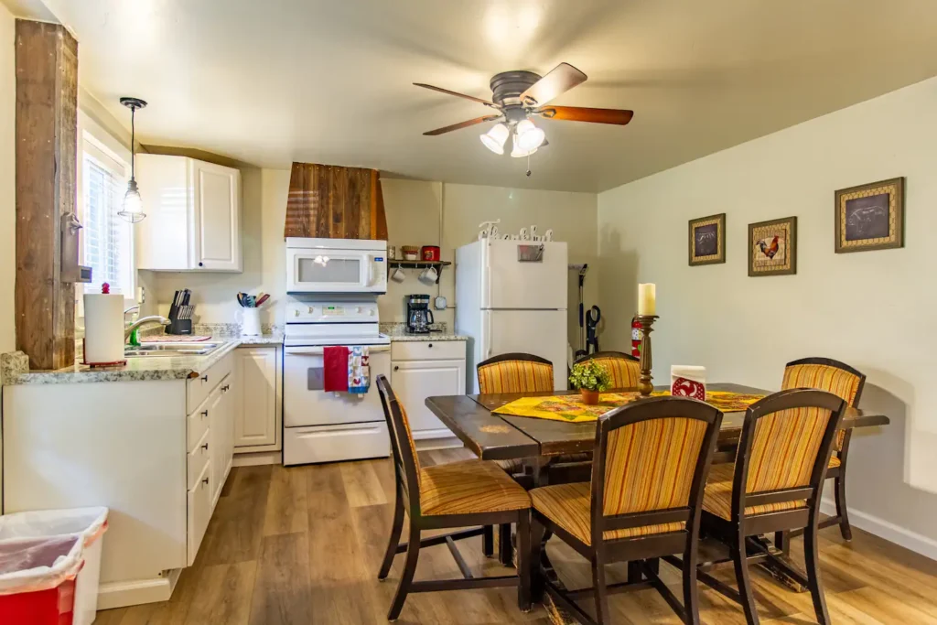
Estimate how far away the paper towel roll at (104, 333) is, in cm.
215.0
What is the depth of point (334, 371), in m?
3.666
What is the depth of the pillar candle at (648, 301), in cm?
229.7
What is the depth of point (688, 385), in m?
2.227
